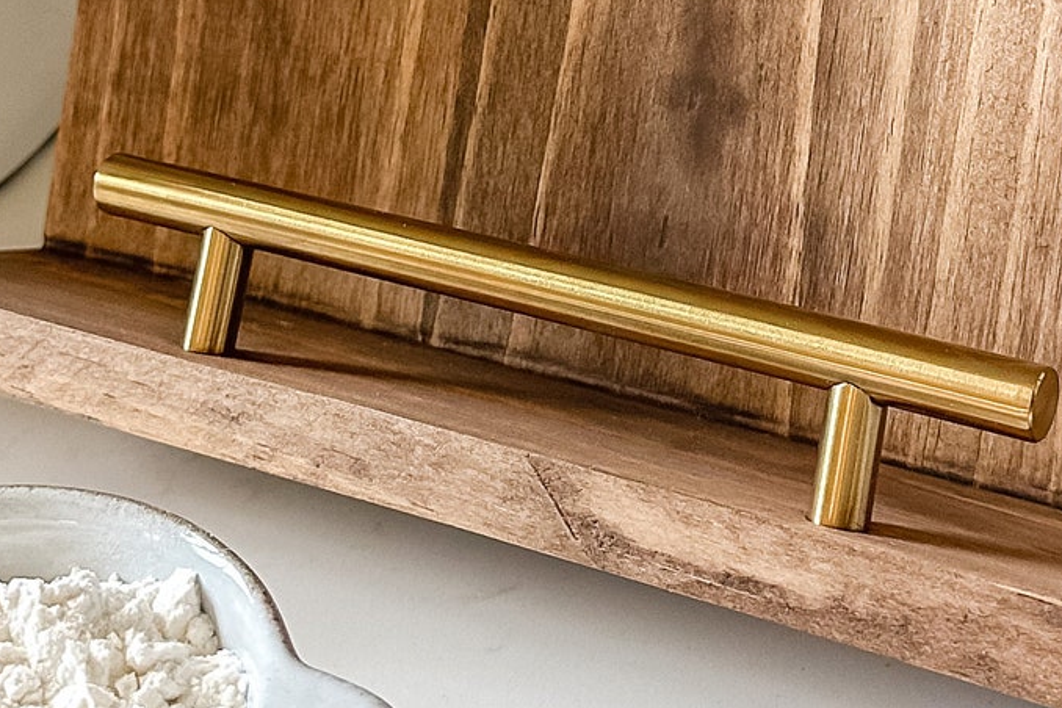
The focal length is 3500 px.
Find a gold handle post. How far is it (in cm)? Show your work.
Location: (602, 310)
Edge pixels: (90, 190), (1045, 423)
Apparent size = √((1045 - 90)² + (423 - 190)²) = 983 px
True size ≈ 16.7 cm
Depth = focal length · true size / apparent size = 3500 · 16.7 / 983 = 59.5 cm
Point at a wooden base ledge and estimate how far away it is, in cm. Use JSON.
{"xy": [710, 516], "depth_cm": 58.5}
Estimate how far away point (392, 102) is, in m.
0.679
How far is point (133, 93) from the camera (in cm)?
70.9
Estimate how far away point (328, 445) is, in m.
0.626
